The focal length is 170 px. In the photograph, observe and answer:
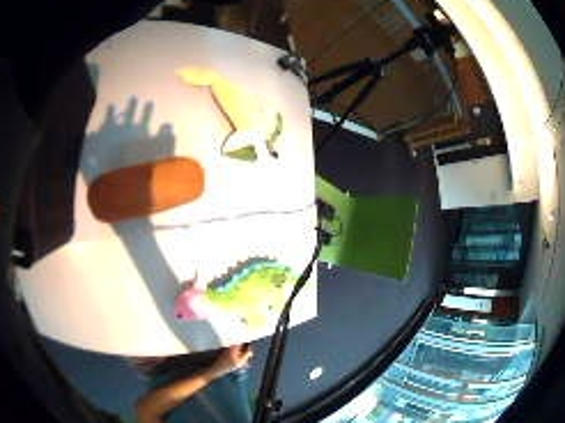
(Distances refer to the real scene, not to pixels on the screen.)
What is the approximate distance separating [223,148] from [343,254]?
32.10 inches

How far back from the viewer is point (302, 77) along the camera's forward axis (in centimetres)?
44.4

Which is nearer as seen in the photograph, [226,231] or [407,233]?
[226,231]

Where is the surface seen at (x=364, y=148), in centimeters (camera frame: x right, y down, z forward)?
(94.7, -72.8, 183.9)

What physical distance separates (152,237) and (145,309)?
0.146 meters

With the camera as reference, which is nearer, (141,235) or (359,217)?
(141,235)

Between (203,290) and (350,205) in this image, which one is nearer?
(203,290)

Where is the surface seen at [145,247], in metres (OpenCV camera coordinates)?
(-0.248, 0.065, 0.256)

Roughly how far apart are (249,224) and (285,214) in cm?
9.7

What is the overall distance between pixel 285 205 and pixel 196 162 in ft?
0.741

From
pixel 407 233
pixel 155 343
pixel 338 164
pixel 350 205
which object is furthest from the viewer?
pixel 338 164

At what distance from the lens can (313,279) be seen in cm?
46.9

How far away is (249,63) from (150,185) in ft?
1.296

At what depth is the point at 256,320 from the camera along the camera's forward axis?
1.181 ft

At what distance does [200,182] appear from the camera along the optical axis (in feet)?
0.913

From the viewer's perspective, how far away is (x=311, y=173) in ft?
1.518

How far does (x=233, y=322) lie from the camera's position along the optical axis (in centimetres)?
34.4

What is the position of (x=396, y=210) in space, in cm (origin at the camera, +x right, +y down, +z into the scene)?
(56.8, -0.6, 77.8)

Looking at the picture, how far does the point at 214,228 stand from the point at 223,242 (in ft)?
0.113

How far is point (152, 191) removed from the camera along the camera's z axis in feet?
0.726

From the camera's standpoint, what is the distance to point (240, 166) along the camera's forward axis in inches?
14.07

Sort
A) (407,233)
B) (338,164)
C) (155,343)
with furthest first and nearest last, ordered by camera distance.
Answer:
(338,164) → (407,233) → (155,343)

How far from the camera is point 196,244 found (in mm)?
308
